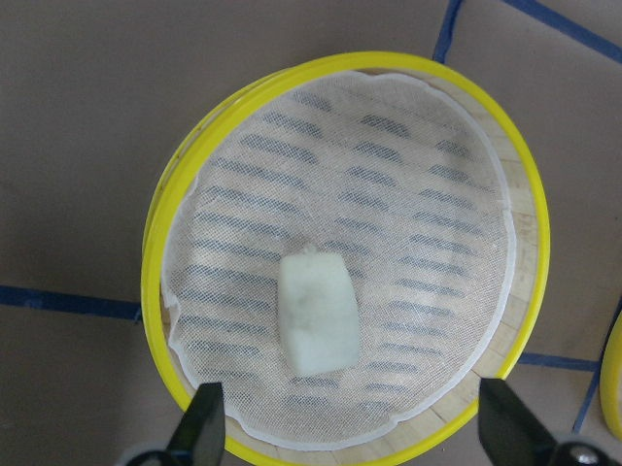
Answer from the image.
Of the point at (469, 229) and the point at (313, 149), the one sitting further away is the point at (469, 229).
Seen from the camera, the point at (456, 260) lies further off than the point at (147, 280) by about 0.091 m.
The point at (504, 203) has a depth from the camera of 0.269 m.
